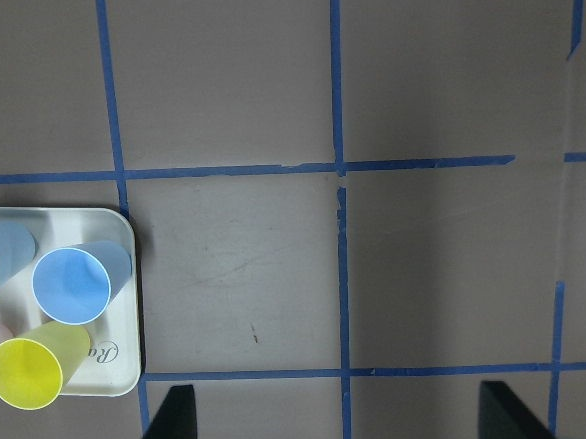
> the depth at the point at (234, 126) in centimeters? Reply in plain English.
The distance between the lens and the point at (234, 126) is 49 centimeters.
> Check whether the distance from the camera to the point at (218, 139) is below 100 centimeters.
Yes
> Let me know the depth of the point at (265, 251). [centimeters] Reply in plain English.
Relative to the camera, the point at (265, 251) sits at a depth of 52 centimeters.
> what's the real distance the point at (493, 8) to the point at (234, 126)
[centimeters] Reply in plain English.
The segment joining the point at (493, 8) and the point at (234, 126) has a length of 29 centimeters.
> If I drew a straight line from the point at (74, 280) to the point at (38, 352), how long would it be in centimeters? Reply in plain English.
Going straight from the point at (74, 280) to the point at (38, 352) covers 9 centimeters.
